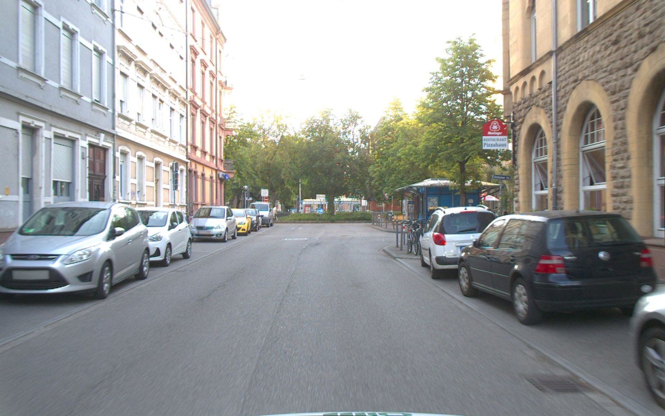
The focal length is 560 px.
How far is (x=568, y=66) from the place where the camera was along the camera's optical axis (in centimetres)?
1424

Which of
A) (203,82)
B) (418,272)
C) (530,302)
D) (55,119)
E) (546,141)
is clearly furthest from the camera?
(203,82)

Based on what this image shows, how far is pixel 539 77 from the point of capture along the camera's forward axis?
1599 cm

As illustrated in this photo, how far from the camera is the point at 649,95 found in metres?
10.9

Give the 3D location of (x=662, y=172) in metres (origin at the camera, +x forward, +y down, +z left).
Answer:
(11.04, -0.61, -6.40)

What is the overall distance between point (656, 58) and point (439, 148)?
73.2 ft

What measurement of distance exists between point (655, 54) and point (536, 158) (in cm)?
699

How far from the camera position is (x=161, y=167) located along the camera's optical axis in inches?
1218

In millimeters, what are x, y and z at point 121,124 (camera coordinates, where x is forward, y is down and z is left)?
(24435, -3341, 9457)

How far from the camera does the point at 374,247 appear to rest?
73.1ft

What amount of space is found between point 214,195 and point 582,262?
4205cm

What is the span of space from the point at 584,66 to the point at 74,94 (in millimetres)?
16182

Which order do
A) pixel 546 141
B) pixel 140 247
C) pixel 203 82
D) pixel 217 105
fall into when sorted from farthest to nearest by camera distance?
pixel 217 105
pixel 203 82
pixel 546 141
pixel 140 247

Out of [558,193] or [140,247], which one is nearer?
[140,247]

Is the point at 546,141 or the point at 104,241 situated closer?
the point at 104,241

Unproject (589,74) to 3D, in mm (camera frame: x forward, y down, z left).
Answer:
(13130, -2914, -5911)

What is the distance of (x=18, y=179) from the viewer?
15946 millimetres

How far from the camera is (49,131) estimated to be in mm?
17747

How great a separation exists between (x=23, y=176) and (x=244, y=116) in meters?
38.9

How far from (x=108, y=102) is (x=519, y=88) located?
1601 centimetres

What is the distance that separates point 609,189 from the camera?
1232cm

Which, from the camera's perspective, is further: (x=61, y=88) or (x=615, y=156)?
(x=61, y=88)

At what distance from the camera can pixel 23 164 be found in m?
16.5
